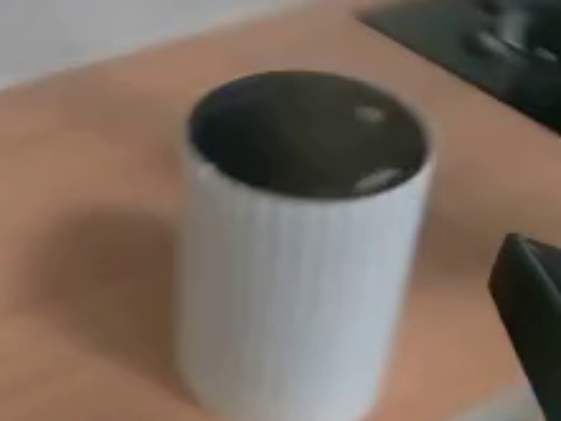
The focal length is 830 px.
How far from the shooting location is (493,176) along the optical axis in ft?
2.736

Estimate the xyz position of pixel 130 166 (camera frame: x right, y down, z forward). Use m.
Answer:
(-0.144, -0.043, 0.788)

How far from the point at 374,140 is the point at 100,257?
0.287 m

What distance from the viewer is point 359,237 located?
437 mm

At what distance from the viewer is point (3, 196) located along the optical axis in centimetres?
73.1

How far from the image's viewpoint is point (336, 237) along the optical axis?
431 millimetres

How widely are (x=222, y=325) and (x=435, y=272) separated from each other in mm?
283

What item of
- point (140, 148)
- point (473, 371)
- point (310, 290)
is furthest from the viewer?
point (140, 148)

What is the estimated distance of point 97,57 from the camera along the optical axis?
956mm

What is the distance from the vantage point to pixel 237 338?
1.576 feet

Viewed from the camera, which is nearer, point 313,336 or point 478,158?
point 313,336

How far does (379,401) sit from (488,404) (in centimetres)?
8.1

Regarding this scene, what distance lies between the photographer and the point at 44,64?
0.917 metres

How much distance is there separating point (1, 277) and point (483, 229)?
16.58 inches

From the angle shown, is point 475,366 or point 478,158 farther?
point 478,158

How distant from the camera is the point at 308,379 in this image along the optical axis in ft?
1.635

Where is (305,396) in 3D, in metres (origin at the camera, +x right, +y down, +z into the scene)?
(0.015, 0.116, 0.515)

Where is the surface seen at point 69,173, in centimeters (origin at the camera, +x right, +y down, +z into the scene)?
(-20.0, -3.6, 76.8)

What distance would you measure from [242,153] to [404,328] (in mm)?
248

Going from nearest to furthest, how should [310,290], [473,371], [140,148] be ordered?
[310,290]
[473,371]
[140,148]

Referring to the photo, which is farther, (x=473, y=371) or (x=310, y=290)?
(x=473, y=371)

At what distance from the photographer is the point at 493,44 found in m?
1.028

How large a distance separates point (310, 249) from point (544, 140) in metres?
0.524
